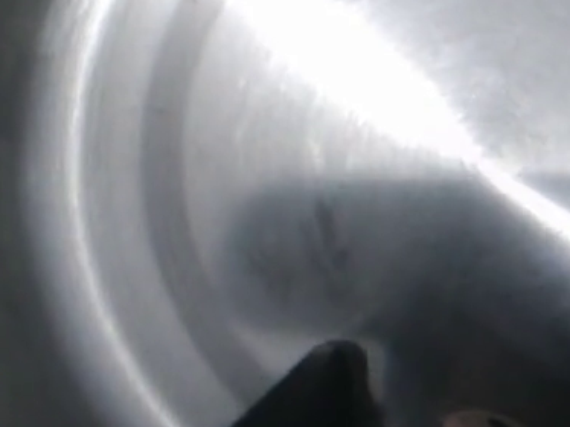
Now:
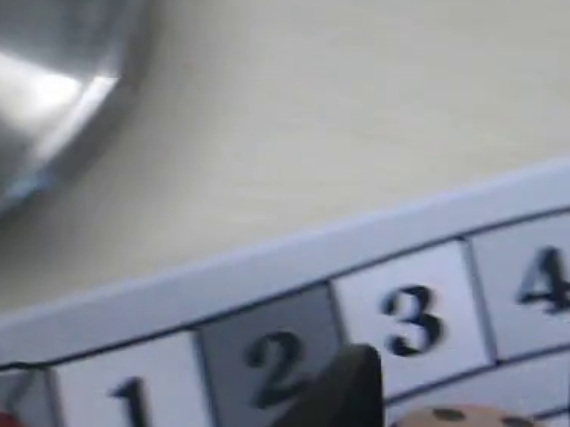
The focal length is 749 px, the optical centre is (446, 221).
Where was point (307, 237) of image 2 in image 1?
out of view
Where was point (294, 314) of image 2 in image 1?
out of view
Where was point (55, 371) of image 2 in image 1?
out of view
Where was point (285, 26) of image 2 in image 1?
out of view
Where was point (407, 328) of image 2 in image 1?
out of view
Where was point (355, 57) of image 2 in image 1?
out of view
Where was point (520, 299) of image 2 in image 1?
out of view
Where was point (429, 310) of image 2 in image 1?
out of view
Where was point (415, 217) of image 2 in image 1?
out of view
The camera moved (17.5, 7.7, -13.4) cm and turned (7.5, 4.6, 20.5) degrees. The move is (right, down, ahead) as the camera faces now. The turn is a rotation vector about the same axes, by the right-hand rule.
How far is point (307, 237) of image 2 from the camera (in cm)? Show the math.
Same point in image 1: out of view, so can't triangulate
Depth ≈ 25.2 cm
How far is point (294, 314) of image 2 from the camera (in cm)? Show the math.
Same point in image 1: out of view, so can't triangulate
Depth ≈ 24.9 cm
